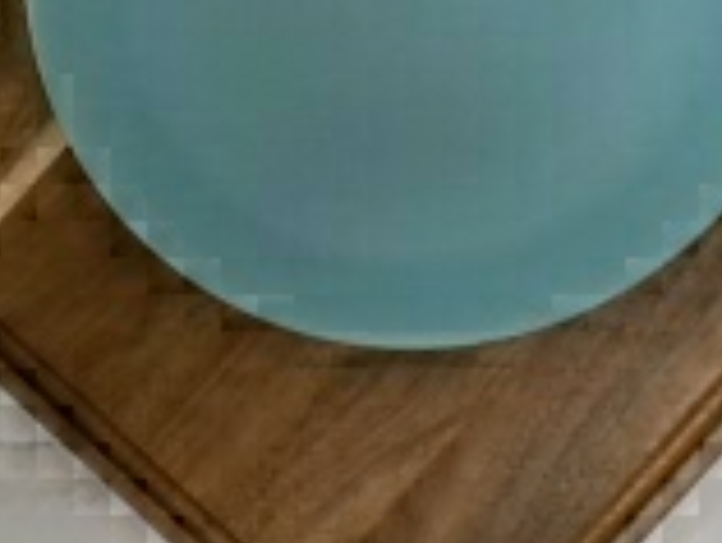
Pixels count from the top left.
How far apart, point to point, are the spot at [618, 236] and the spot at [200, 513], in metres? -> 0.163 metres
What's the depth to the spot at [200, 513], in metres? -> 0.466 metres
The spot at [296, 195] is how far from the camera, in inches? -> 18.1 inches
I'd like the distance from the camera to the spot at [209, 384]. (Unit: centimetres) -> 46.7 centimetres
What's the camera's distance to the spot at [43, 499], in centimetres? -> 47.8 centimetres
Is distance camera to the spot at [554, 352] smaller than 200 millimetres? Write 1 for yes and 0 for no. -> 0
